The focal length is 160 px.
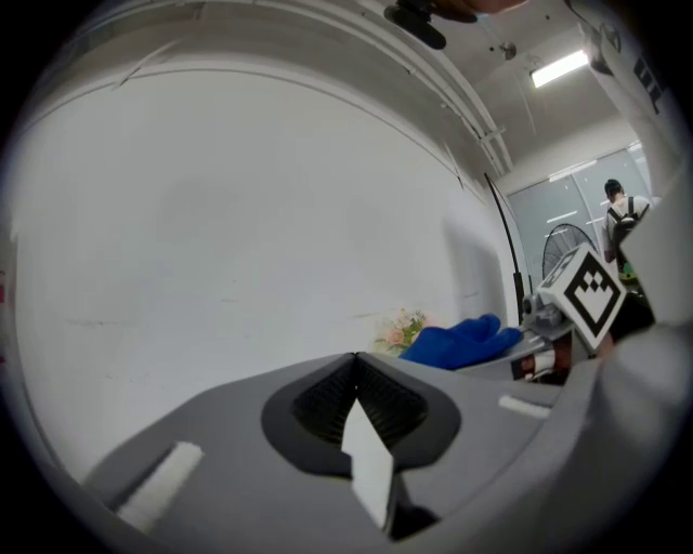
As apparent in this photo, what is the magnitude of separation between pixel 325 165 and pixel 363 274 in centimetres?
39.7

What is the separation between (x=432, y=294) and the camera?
636 millimetres

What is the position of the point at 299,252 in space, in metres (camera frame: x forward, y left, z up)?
(0.396, 0.121, 0.056)

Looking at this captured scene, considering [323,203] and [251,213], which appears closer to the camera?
[251,213]

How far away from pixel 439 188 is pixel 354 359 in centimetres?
120.2

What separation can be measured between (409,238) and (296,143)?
0.554 metres

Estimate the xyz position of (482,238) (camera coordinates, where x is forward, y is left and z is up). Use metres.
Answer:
(1.228, -1.231, 0.335)

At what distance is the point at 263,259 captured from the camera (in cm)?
35.0

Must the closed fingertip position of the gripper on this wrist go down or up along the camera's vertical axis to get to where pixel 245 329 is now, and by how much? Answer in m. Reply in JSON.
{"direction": "down", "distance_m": 0.061}

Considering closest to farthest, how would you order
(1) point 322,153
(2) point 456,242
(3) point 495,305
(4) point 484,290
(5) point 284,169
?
(5) point 284,169
(1) point 322,153
(2) point 456,242
(4) point 484,290
(3) point 495,305

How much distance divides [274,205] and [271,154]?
0.633 ft

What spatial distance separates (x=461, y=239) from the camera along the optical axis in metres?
0.931

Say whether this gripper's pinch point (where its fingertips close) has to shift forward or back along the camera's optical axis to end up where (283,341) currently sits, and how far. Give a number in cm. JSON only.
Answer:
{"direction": "forward", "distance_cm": 22.4}

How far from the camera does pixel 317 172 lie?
474mm

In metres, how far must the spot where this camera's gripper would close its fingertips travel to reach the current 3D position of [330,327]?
0.302

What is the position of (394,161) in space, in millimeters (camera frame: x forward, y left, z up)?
(724, -240, 586)

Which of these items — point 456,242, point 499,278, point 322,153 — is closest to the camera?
point 322,153

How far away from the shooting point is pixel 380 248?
0.535 metres

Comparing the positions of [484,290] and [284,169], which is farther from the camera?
[484,290]

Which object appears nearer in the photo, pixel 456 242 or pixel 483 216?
pixel 456 242

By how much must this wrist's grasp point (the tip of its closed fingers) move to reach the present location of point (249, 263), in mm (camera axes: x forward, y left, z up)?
(222, 228, 79)

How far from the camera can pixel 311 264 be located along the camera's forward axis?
1.331ft

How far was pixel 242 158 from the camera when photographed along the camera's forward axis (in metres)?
0.357

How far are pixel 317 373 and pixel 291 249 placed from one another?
0.351 metres

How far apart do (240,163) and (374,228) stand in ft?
1.494

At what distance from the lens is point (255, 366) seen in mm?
292

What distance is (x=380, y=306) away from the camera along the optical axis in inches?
19.21
